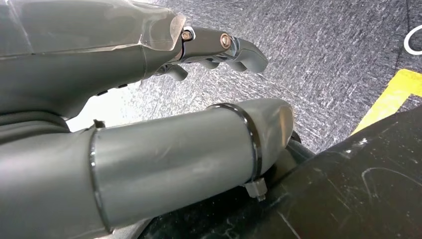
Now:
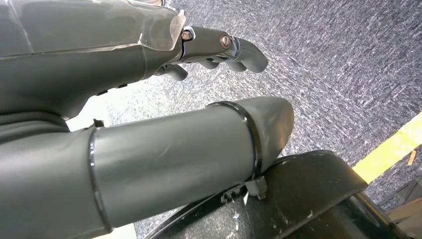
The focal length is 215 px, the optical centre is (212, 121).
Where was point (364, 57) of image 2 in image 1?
[319, 65]
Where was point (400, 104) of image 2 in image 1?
[356, 100]
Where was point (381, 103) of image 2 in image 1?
[341, 102]
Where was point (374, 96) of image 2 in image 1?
[334, 97]
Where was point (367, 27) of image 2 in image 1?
[316, 40]
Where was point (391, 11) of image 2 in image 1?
[332, 25]
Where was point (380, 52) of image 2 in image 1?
[330, 59]
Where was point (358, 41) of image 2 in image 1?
[311, 52]
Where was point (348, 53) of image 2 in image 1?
[305, 63]
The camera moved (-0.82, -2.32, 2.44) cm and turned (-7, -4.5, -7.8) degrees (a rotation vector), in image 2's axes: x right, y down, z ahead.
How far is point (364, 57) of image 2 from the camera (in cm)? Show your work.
In image 1: (319, 65)
Lens distortion: small
With the camera's turn undone = (319, 65) rotated by (7, 4.5, 7.8) degrees = (355, 50)
Parallax in x = 355 - 364 = -9 px, too small to triangulate
Estimated depth: about 50.9 cm
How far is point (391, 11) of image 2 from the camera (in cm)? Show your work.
In image 1: (332, 25)
Lens distortion: small
With the camera's turn undone = (332, 25) rotated by (7, 4.5, 7.8) degrees = (379, 6)
Parallax in x = 379 - 391 = -12 px
Pixels from centre = 379 - 212 = 167 px
Depth = (focal length * move right - pixels from centre * move ahead) / parallax = (215 * (-0.82) - 167 * 2.44) / (-12) = (-176.3 - 407.48) / (-12) = -583.78 / (-12) = 48.6 cm
